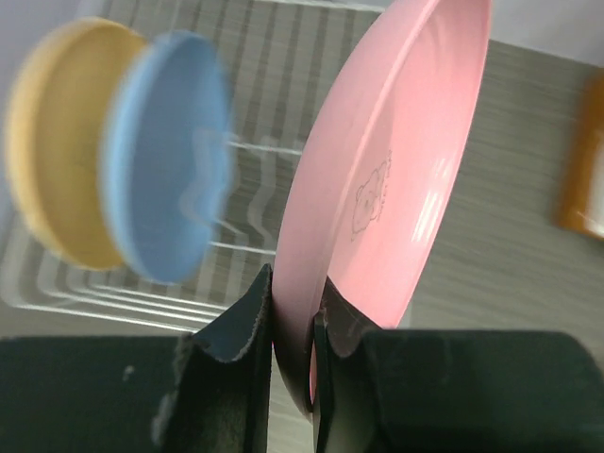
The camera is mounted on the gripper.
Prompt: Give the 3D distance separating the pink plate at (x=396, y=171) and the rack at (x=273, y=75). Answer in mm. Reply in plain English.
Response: Measured in 3D, the distance from the pink plate at (x=396, y=171) to the rack at (x=273, y=75) is 278 mm.

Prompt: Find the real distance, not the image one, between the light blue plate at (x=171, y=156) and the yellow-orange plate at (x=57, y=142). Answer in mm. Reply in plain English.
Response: The distance of the light blue plate at (x=171, y=156) from the yellow-orange plate at (x=57, y=142) is about 80 mm.

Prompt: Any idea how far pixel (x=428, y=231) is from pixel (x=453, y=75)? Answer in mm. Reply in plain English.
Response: The segment joining pixel (x=428, y=231) and pixel (x=453, y=75) has a length of 96 mm.

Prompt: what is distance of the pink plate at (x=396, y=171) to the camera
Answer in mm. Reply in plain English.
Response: The photo places the pink plate at (x=396, y=171) at a depth of 211 mm.

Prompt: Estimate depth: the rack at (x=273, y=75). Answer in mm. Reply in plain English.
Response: From the viewpoint of this photo, the rack at (x=273, y=75) is 431 mm away.

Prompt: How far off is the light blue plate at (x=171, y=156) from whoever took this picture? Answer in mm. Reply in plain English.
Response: In camera coordinates, the light blue plate at (x=171, y=156) has a depth of 305 mm.

